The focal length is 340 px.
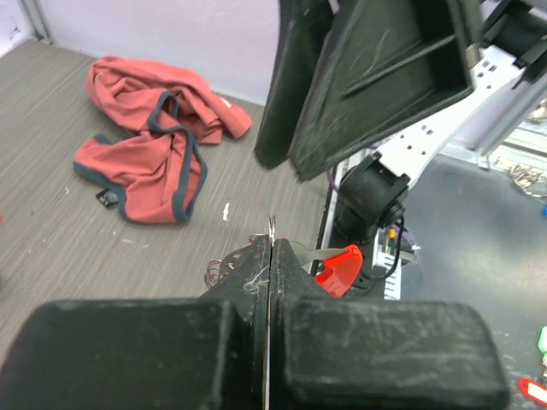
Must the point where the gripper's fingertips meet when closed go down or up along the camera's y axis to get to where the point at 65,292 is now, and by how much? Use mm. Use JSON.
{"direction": "down", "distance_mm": 94}

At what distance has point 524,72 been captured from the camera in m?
0.399

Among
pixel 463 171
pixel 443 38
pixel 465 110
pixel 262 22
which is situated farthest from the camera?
pixel 463 171

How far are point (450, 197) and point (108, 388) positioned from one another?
686mm

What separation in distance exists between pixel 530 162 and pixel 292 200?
1.797 feet

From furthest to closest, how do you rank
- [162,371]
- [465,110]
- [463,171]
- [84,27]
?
1. [84,27]
2. [463,171]
3. [465,110]
4. [162,371]

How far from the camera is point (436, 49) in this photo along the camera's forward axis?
13.7 cm

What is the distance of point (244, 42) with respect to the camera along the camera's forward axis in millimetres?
664

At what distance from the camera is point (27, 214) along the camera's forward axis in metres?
0.479

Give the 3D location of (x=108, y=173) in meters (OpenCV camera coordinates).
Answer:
(-0.251, -0.050, 0.505)

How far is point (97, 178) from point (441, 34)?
50.9 cm

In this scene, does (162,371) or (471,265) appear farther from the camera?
(471,265)

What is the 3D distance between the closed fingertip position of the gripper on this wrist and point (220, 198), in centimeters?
40.7

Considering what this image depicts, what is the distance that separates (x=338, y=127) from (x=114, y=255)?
16.64 inches

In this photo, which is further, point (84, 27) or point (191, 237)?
point (84, 27)

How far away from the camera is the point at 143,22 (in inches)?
26.95

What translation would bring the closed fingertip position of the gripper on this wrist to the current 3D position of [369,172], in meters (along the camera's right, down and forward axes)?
(0.126, -0.060, 0.281)

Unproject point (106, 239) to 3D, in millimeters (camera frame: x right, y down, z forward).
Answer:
(-239, 47, 476)

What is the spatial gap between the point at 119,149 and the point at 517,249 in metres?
0.682

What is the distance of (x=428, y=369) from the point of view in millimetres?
31

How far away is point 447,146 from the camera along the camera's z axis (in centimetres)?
68.5

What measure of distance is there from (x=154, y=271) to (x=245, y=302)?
1.371 feet

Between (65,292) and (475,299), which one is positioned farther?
(475,299)

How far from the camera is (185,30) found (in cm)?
67.6

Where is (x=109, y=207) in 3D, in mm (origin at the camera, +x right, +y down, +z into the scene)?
(-247, 2, 503)

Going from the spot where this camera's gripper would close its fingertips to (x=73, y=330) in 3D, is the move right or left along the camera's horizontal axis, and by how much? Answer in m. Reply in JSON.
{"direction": "left", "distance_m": 0.018}

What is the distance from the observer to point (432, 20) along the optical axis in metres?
0.133
